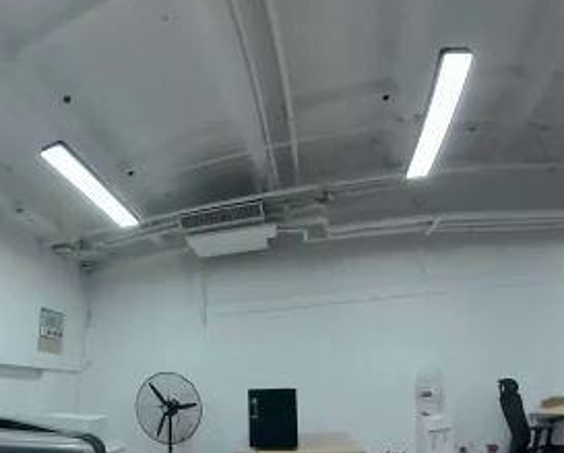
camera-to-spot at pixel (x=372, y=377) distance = 3.20 m
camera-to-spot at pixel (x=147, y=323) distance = 3.52 m
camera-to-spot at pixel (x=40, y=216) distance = 2.68 m
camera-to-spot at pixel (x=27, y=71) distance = 1.76 m
